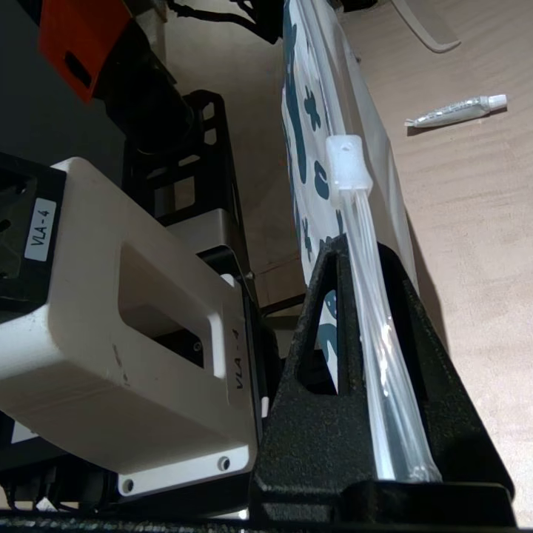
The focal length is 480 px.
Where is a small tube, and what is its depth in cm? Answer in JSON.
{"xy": [459, 110], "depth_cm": 34.9}
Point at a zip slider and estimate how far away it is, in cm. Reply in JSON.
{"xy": [345, 166], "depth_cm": 11.1}
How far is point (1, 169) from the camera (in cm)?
25.8
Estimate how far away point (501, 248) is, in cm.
29.9
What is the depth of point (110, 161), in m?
0.625
